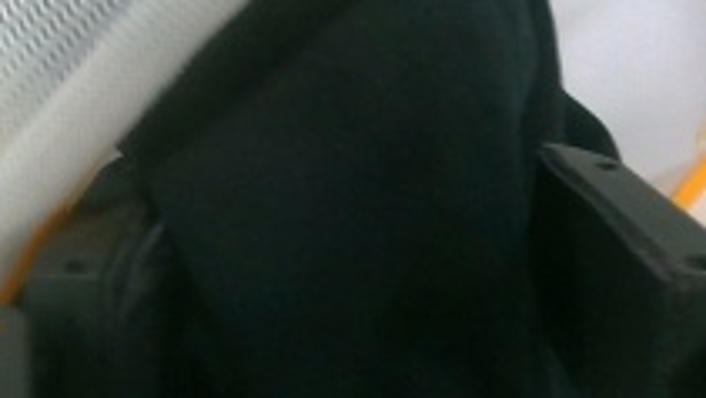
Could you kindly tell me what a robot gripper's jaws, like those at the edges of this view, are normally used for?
They are normally used for grasping and holding objects.
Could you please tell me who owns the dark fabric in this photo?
I'm afraid the photo can't show who owns the dark fabric.
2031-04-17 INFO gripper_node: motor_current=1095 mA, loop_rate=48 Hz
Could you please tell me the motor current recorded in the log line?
The recorded motor current is 1095 mA.
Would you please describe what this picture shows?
It is a blurry close-up of dark, nearly black fabric between dark gripper parts, with pale surfaces and bits of orange around the edges.
For the log: distance between the surface at (677, 128) and the black garment at (366, 255)?
approximately 0.162 m
